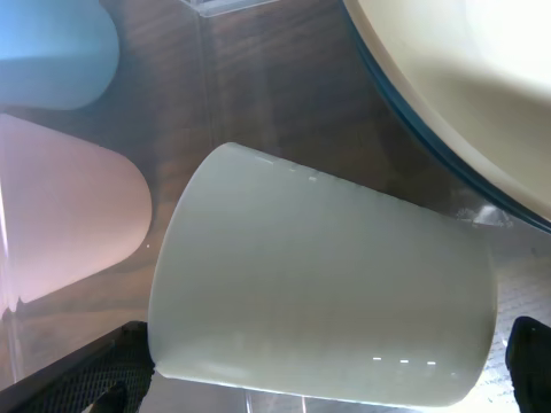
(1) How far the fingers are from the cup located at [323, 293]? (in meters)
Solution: 0.018 meters
